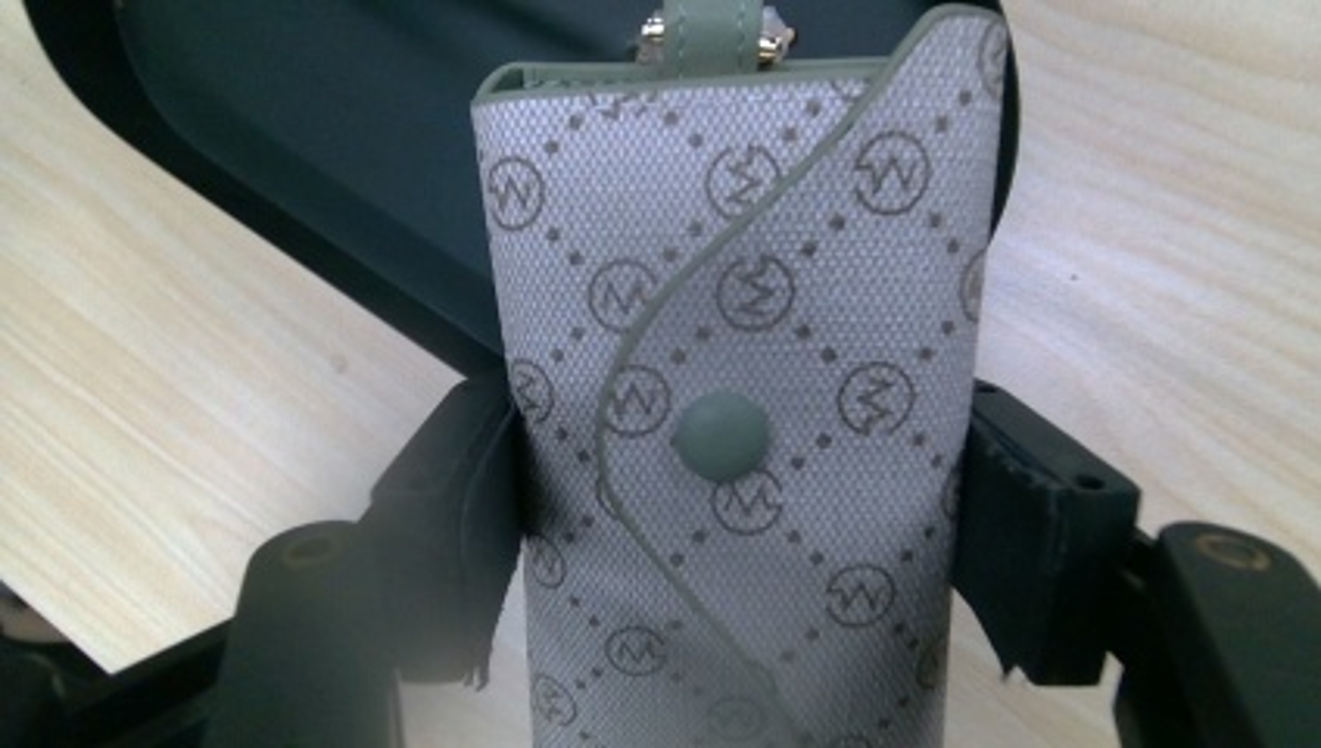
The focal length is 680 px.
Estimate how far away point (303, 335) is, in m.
0.220
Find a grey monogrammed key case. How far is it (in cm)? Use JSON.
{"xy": [746, 422], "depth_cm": 7.5}
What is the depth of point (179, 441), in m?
0.234
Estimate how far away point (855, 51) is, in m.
0.174
